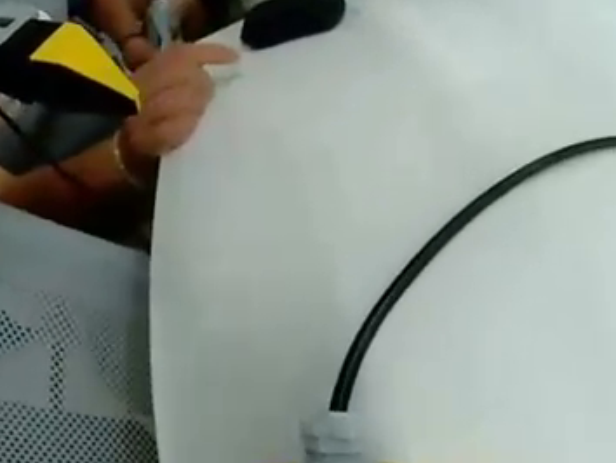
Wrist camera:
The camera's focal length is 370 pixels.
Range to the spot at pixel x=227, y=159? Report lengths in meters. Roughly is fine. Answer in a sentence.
Measured from the camera, the spot at pixel x=227, y=159 is 0.23 m away.
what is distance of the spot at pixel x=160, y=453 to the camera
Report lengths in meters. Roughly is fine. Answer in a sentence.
In camera coordinates, the spot at pixel x=160, y=453 has a depth of 0.13 m.
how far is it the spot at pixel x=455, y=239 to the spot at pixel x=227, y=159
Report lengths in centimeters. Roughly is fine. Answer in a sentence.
The distance of the spot at pixel x=455, y=239 from the spot at pixel x=227, y=159 is about 15 cm.
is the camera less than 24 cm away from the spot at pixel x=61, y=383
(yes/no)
Yes
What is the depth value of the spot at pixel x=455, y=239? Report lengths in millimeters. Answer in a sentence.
Looking through the camera, the spot at pixel x=455, y=239 is about 147 mm away.
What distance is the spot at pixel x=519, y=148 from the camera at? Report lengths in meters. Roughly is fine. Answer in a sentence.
Relative to the camera, the spot at pixel x=519, y=148 sits at a depth of 0.16 m.
